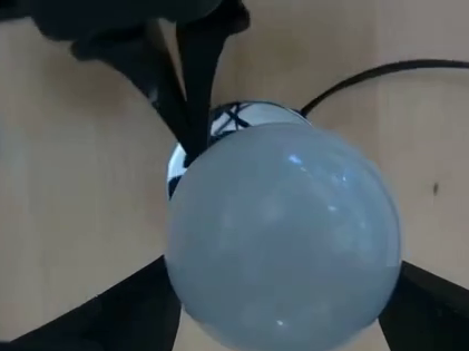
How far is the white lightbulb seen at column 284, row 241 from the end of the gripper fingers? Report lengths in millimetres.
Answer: 32
